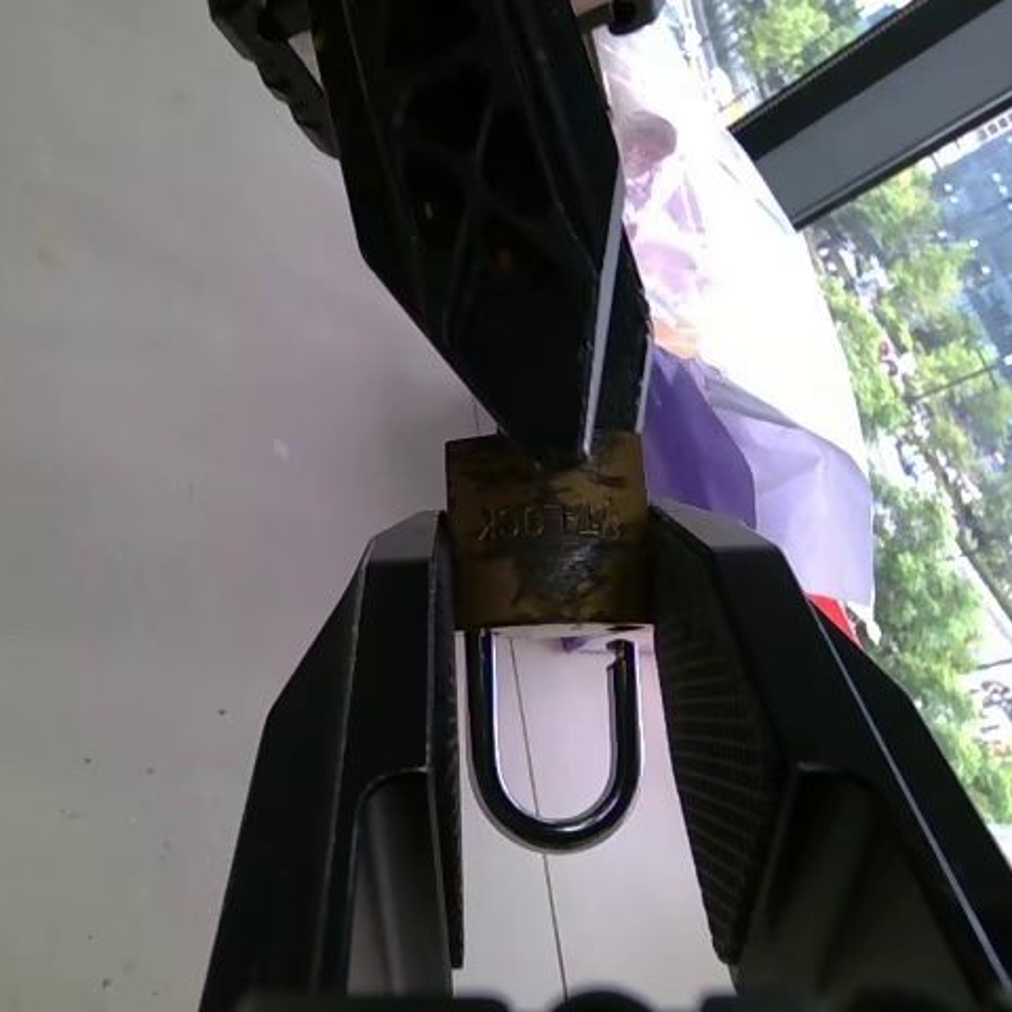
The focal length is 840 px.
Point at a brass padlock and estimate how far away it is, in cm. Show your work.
Position in the image: (549, 542)
Opposite edges: (451, 534), (645, 527)
Apparent size = sqrt((645 - 451)**2 + (534 - 527)**2) = 194 px
Physical size ~ 2.2 cm
Depth = focal length * physical size / apparent size = 840 * 2.2 / 194 = 9.5 cm
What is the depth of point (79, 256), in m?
0.230
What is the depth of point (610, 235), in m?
0.083
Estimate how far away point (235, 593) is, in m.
0.223
